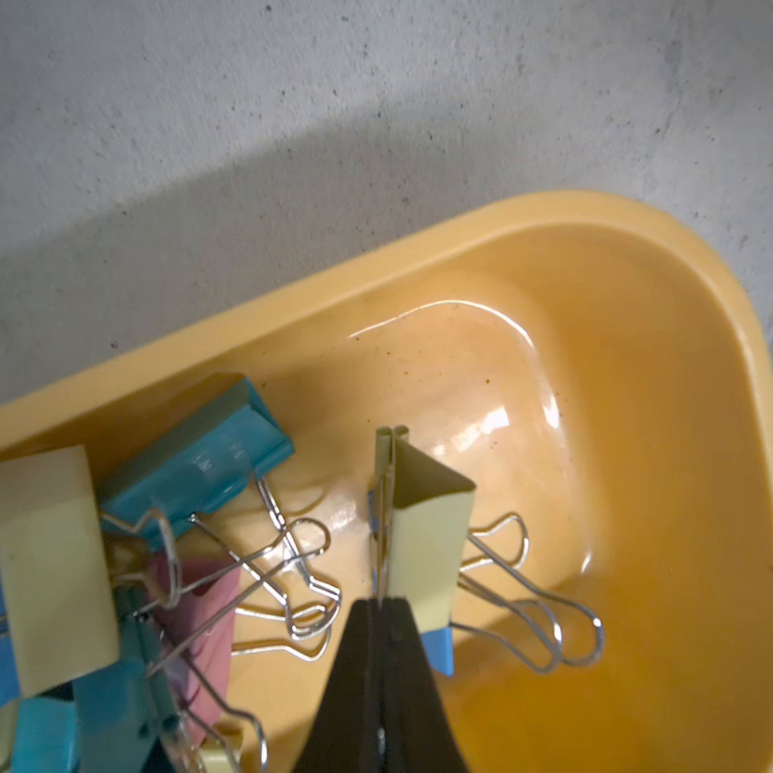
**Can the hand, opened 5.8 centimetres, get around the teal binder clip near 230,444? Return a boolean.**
True

